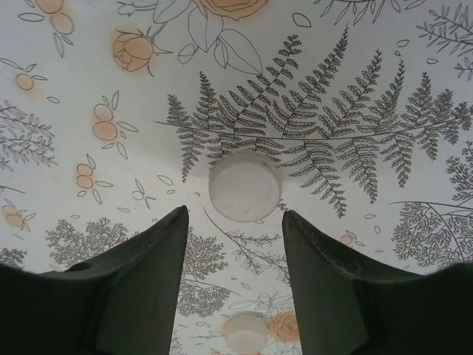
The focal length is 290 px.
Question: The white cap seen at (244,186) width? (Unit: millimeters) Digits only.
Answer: 38

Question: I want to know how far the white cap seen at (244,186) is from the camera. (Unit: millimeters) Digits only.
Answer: 153

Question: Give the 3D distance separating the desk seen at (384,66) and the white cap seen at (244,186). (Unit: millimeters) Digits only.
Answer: 87

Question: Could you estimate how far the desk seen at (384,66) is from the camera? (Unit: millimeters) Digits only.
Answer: 133

